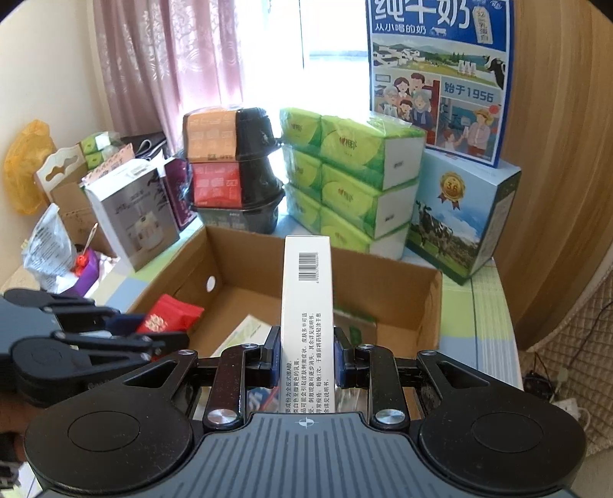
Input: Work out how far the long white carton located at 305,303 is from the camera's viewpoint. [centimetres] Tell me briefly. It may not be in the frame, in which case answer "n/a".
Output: 12.9 cm.
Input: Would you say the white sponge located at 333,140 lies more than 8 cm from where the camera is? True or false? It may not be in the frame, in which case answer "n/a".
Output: n/a
